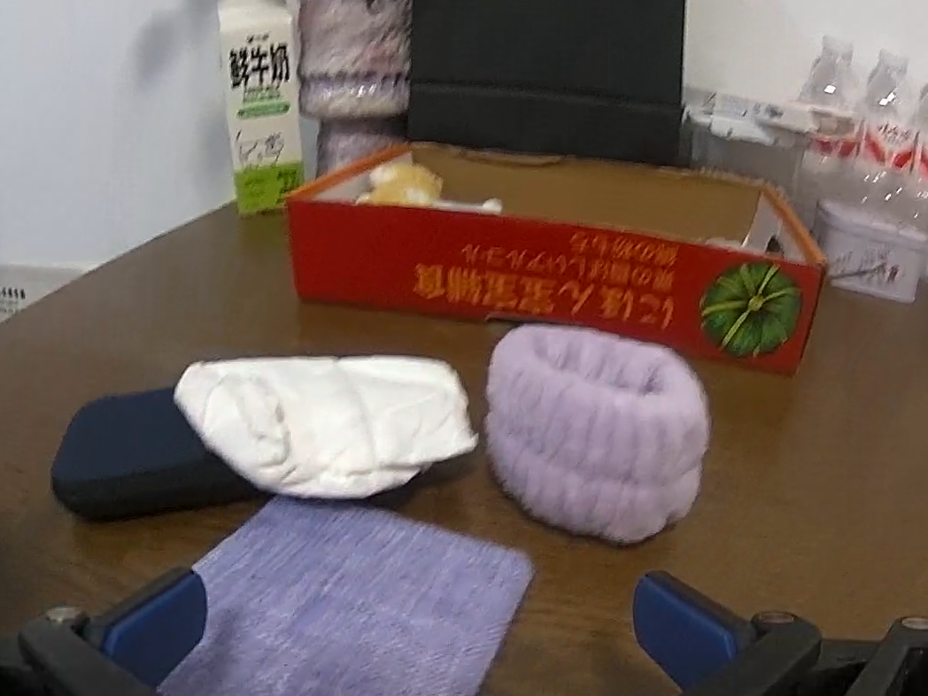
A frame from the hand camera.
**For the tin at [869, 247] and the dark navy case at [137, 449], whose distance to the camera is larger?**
The tin is farther.

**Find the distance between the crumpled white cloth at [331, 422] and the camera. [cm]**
Maybe 23.7 cm.

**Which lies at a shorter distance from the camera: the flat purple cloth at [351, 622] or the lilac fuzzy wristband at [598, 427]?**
The flat purple cloth is closer.

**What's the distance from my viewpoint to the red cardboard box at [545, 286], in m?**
Around 0.368 m.

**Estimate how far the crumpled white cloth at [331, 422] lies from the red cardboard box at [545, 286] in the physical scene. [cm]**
approx 18.4 cm

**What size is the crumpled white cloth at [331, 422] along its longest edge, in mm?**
106 mm end to end.

